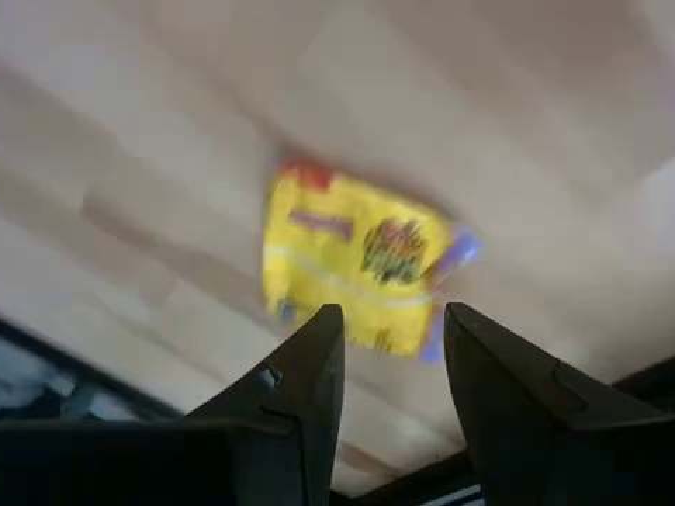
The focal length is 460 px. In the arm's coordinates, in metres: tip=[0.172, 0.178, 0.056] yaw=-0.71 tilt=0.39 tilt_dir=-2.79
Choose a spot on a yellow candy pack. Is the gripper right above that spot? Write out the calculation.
Yellow candy pack: pixel (356, 241)
Spot straight below the gripper: (429, 186)
Gap right in the picture: about -0.024 m
Gap up in the picture: about -0.020 m
Picture right, in the arm's axes = (cos(yaw), sin(yaw)) = (cos(-0.71), sin(-0.71)) = (0.758, -0.652)
Picture up, in the arm's axes = (-sin(yaw), cos(yaw)) = (0.652, 0.758)
Move = gap right * picture right + gap up * picture up = -0.024 * (0.758, -0.652) + (-0.020) * (0.652, 0.758) = (-0.031, 0.000) m
Target = tip + move = (0.172, 0.178) + (-0.031, 0.000) = (0.141, 0.178) m
Distance to move = sqrt((-0.031)^2 + 0.000^2) = 0.031 m
Lined up (within 0.02 m)? 0.031 >= 0.02, so no
